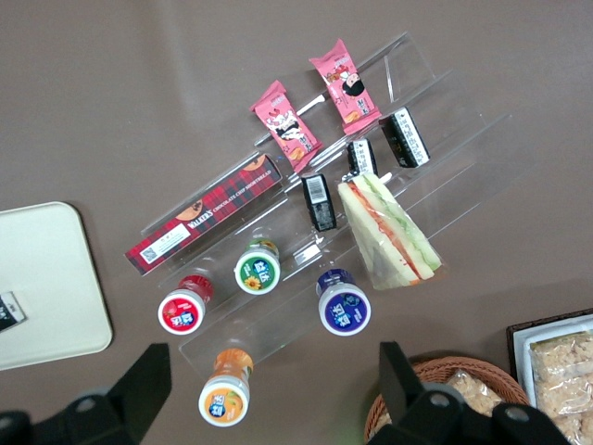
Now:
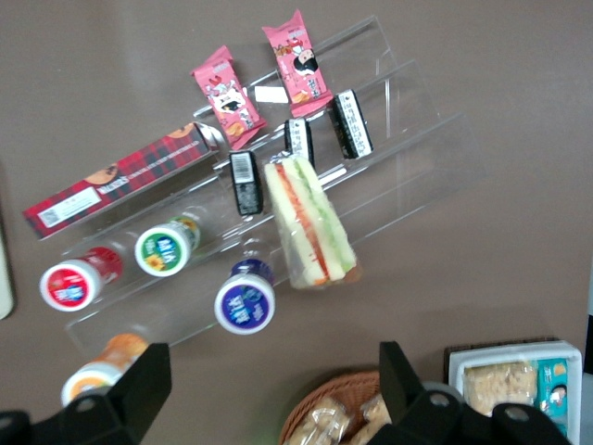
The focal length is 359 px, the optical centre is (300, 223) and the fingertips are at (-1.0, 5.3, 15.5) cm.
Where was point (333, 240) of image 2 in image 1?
[416, 245]
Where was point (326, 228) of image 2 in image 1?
[408, 235]
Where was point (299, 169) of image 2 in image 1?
[370, 184]
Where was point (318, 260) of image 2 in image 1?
[408, 264]
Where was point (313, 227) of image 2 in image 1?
[397, 235]
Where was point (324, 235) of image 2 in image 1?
[408, 241]
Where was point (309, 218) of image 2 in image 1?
[391, 227]
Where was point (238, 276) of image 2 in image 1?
[337, 286]
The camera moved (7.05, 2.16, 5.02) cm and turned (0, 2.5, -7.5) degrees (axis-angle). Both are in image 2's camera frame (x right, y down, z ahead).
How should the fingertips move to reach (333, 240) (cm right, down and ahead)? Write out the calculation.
Match in image 1: (416, 245)
Lens distortion: small
With the camera's turn undone = (416, 245) rotated by (0, -2.5, 7.5) degrees = (395, 258)
Parallax in x = 395 - 333 = 62 px
Pixels from centre = 395 - 300 = 95 px
Depth = (focal length * move right - pixels from centre * move ahead) / parallax = (359 * 7.05 - 95 * 5.02) / 62 = (2530.95 - 476.9) / 62 = 2054.05 / 62 = 33.1 cm
Right of the camera = (x - centre x) * depth / focal length = (333 - 300) * 33.1 / 359 = 3.0 cm
Down from the camera = (y - centre y) * depth / focal length = (240 - 223) * 33.1 / 359 = 1.6 cm
From the fingertips = (right, down, depth) - fingertips = (3.0, 1.6, 33.1) - (-1.0, 5.3, 15.5) = (4.0, -3.7, 17.6) cm
If I closed now, would that point be between the fingertips? no
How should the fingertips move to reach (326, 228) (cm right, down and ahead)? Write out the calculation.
Match in image 1: (408, 235)
Lens distortion: small
With the camera's turn undone = (408, 235) rotated by (0, -2.5, 7.5) degrees = (389, 248)
Parallax in x = 389 - 326 = 63 px
Pixels from centre = 389 - 300 = 89 px
Depth = (focal length * move right - pixels from centre * move ahead) / parallax = (359 * 7.05 - 89 * 5.02) / 63 = (2530.95 - 446.78) / 63 = 2084.17 / 63 = 33.1 cm
Right of the camera = (x - centre x) * depth / focal length = (326 - 300) * 33.1 / 359 = 2.4 cm
Down from the camera = (y - centre y) * depth / focal length = (228 - 223) * 33.1 / 359 = 0.5 cm
From the fingertips = (right, down, depth) - fingertips = (2.4, 0.5, 33.1) - (-1.0, 5.3, 15.5) = (3.4, -4.8, 17.6) cm
If I closed now, would that point be between the fingertips? no
